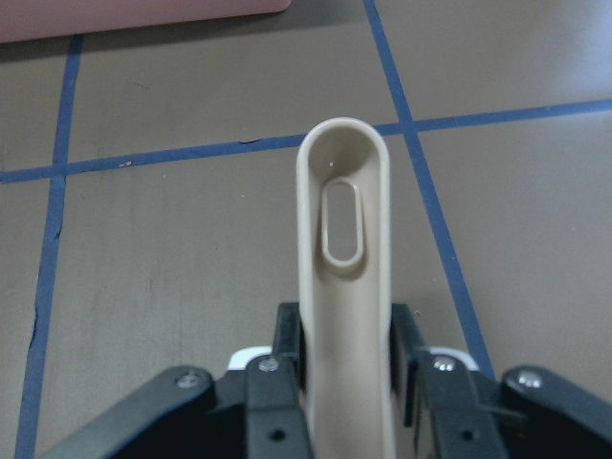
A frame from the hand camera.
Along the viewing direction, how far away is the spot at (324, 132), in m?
Approximately 0.152 meters
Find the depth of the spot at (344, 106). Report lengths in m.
Approximately 0.321 meters
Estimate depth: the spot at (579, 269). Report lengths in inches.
Approximately 10.3 inches
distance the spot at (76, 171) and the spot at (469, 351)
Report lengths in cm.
Approximately 27.1 centimeters
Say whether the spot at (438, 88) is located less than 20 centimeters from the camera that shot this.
No
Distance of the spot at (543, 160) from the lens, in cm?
Approximately 29.7 centimeters
